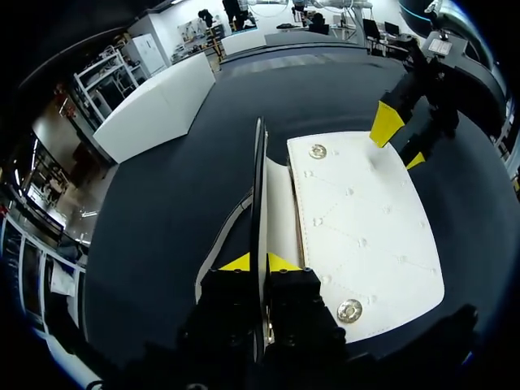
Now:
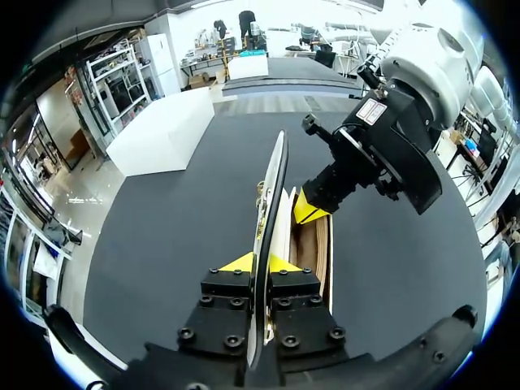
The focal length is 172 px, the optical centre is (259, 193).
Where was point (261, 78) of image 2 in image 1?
[260, 48]
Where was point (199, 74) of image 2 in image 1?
hidden
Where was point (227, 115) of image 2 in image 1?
[231, 78]
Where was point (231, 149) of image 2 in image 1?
[241, 102]
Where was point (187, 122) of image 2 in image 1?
[184, 82]
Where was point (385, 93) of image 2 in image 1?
moved
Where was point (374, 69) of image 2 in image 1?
moved
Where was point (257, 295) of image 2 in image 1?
on the gripper
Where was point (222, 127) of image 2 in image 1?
[226, 89]
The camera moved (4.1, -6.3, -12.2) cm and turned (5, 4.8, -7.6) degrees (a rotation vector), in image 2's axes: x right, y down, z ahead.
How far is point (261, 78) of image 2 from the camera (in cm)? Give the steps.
Same point in image 1: (260, 48)
Lens distortion: too large to triangulate
Depth by eye ≈ 111.0 cm
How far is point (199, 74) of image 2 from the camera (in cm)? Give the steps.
Same point in image 1: hidden, so can't triangulate
Depth by eye ≈ 393.8 cm
